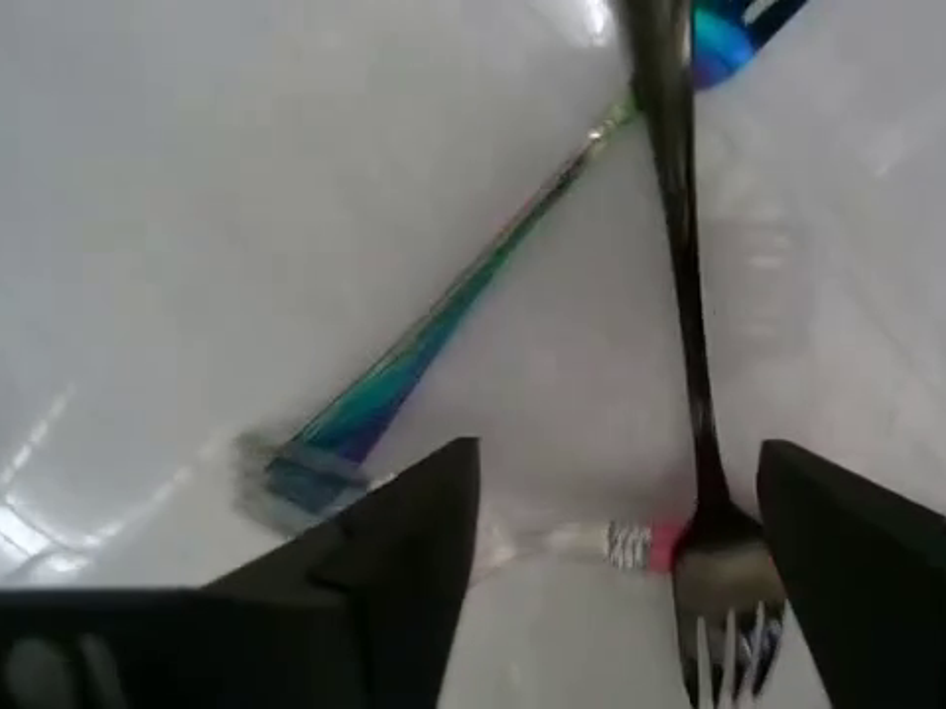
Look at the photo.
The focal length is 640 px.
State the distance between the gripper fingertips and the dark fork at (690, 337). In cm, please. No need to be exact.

4 centimetres

